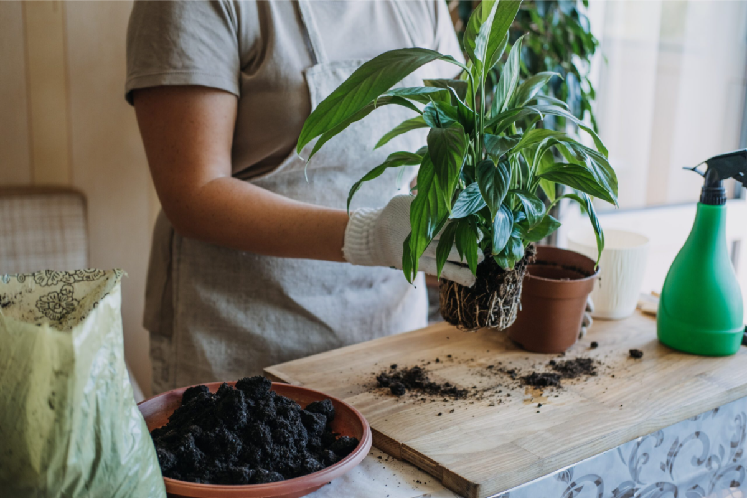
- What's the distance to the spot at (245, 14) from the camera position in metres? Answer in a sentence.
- Measured from the camera, the spot at (245, 14) is 1.26 metres away.
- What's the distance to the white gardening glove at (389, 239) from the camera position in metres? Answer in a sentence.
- Measured from the camera, the white gardening glove at (389, 239) is 1.15 metres away.
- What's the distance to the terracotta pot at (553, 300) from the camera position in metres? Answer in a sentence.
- Measured from the camera, the terracotta pot at (553, 300) is 1.22 metres away.
